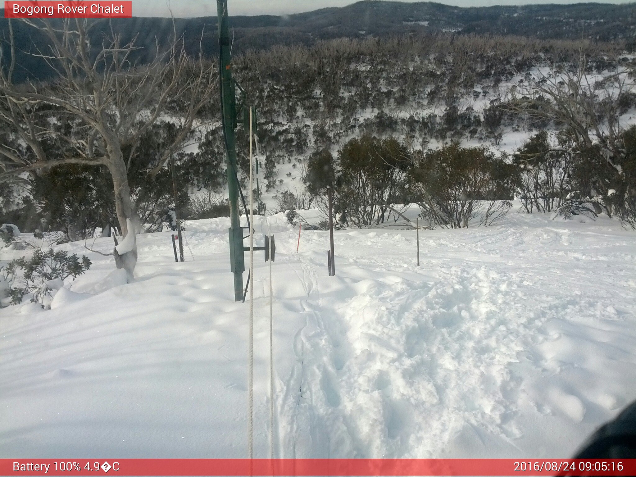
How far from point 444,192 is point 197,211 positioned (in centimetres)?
1168

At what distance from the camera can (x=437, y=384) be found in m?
2.57

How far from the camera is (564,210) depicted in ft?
39.8

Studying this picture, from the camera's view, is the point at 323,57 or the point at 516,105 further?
the point at 323,57

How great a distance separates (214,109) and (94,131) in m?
21.0

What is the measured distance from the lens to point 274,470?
2016 mm

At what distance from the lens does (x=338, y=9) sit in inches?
1576

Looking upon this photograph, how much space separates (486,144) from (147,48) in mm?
19866

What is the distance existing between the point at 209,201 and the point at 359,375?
17.6 meters

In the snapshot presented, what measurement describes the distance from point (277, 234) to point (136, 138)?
4968mm

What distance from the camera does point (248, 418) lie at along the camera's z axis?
7.64 feet

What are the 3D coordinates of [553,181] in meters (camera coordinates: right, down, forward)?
(8.06, -1.95, 13.90)

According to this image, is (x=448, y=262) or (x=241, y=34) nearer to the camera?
(x=448, y=262)

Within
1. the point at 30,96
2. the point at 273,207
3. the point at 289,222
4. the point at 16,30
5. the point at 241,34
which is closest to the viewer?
the point at 30,96

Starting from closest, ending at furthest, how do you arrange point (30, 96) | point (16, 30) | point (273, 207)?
point (30, 96), point (16, 30), point (273, 207)

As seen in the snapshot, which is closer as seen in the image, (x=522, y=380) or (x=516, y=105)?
(x=522, y=380)

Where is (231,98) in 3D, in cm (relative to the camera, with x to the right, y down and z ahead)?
(-83, -135, 390)

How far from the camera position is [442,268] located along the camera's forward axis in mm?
5676

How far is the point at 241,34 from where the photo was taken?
26.1 metres

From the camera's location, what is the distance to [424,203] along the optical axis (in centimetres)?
1330

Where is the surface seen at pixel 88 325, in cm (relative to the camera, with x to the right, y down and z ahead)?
(-210, 80, 371)

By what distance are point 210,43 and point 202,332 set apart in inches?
351

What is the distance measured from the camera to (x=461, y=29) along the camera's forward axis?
144 ft
